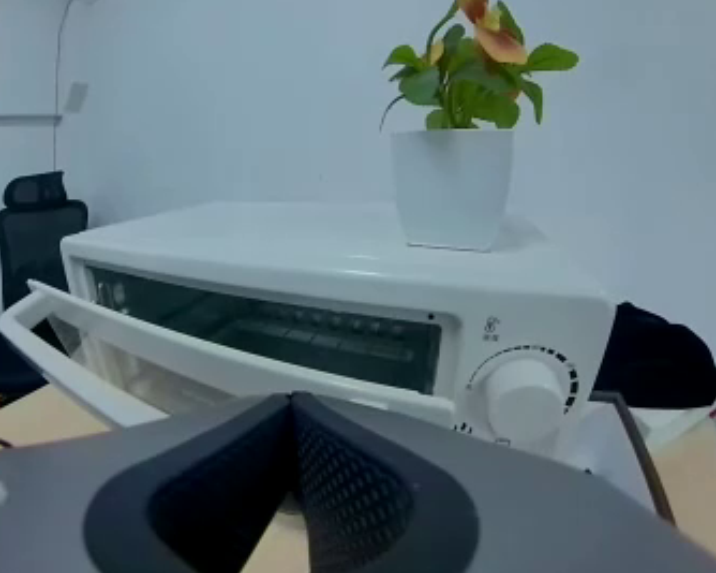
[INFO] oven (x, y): x=316, y=267
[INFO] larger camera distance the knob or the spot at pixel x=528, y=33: the spot at pixel x=528, y=33
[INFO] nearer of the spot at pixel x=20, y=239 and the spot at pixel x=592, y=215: the spot at pixel x=592, y=215
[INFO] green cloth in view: no
